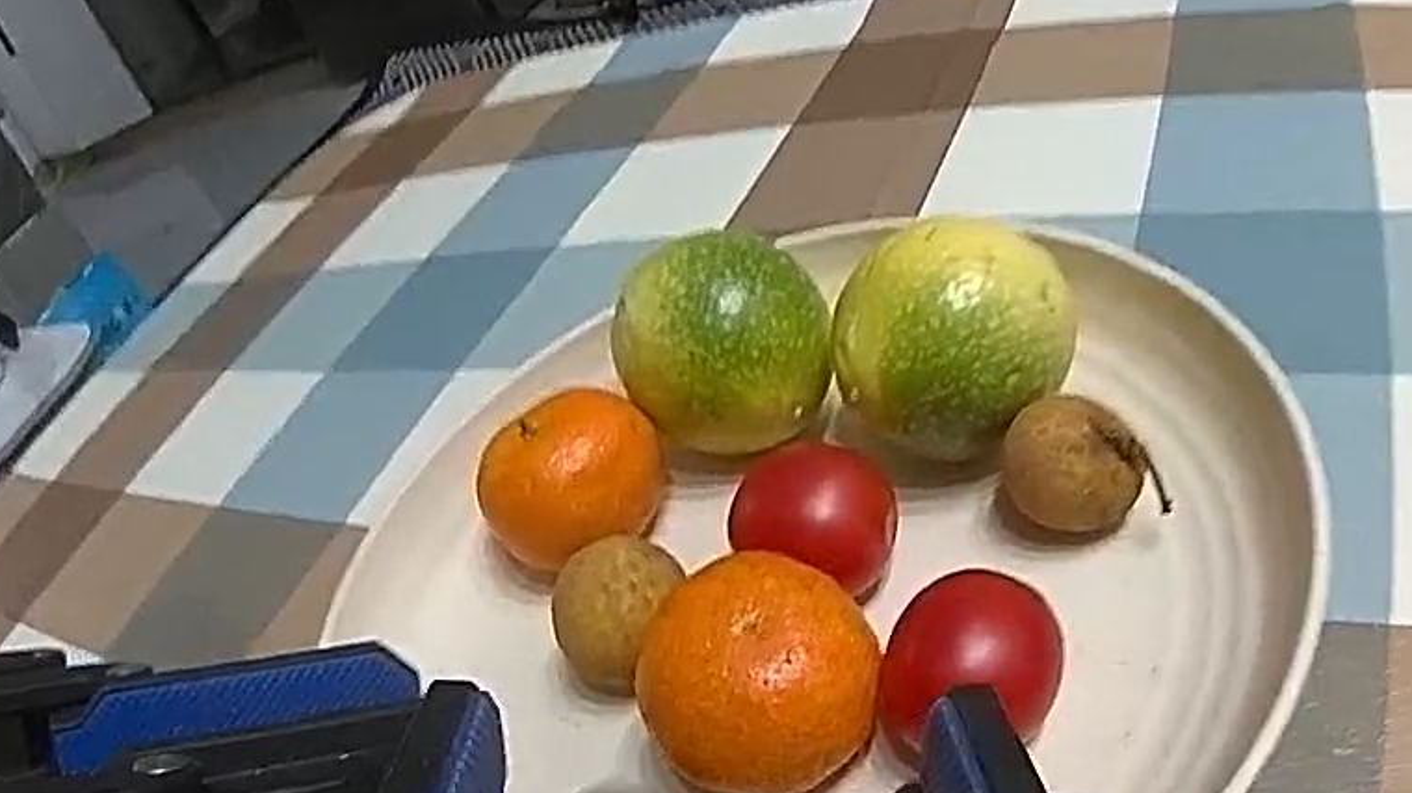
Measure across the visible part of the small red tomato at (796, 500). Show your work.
Real size ≈ 3.1 cm
Opposite edges: (740, 479), (894, 539)
Size in pixels = √((894 - 740)² + (539 - 479)²) = 165 px
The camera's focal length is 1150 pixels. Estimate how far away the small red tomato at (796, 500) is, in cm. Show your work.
Distance from the camera = focal length × real size / size in pixels = 1150 × 3.1 / 165 = 21.6 cm
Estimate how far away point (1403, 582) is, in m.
0.179
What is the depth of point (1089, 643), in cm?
19.4
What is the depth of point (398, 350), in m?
0.380
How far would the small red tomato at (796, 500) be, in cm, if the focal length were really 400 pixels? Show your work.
Distance from the camera = focal length × real size / size in pixels = 400 × 3.1 / 165 = 7.5 cm
